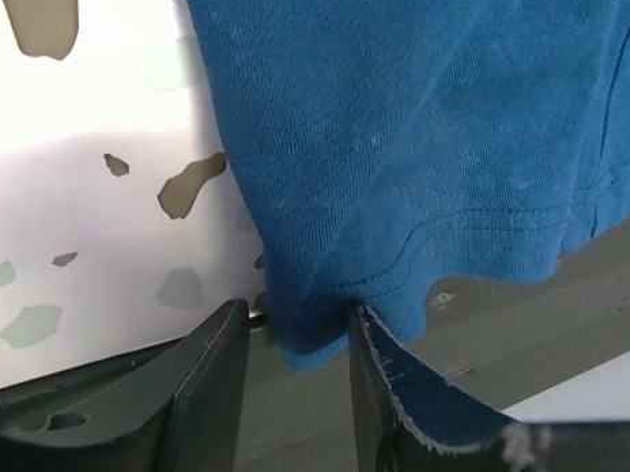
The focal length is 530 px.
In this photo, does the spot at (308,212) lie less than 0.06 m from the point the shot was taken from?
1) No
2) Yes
1
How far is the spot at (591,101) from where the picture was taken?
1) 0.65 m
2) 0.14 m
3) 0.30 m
2
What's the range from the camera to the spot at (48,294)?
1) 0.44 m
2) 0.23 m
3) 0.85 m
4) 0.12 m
4
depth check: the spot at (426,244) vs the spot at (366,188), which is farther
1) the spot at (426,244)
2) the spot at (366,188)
1
